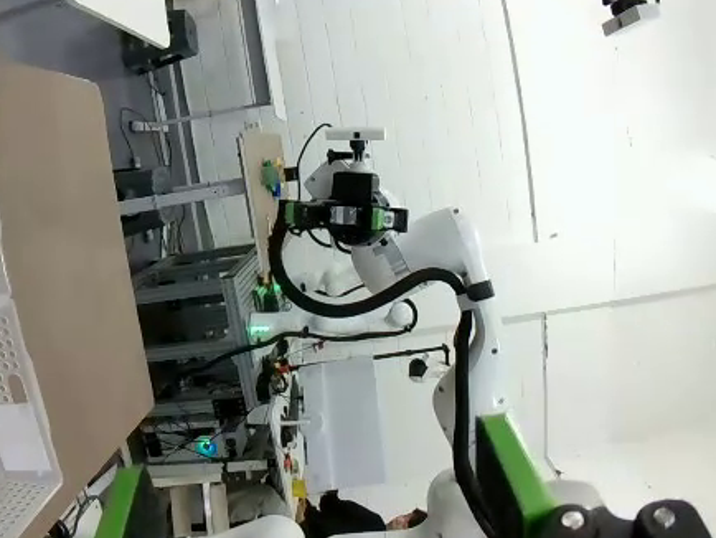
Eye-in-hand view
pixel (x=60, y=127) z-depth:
31.3 in
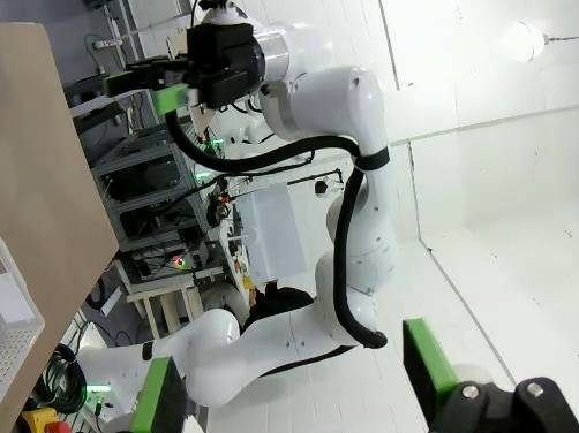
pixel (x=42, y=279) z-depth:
25.9 in
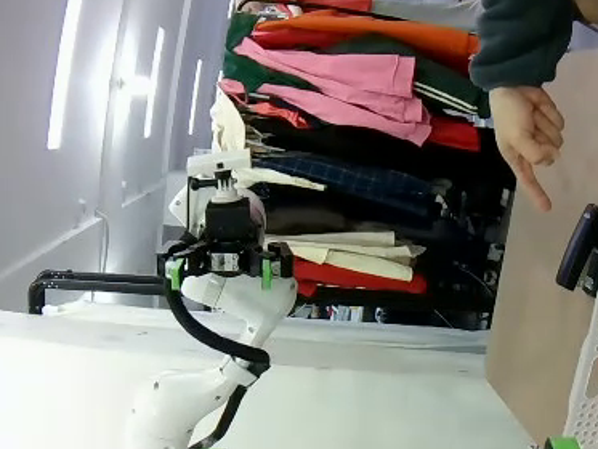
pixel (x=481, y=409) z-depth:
79.3 in
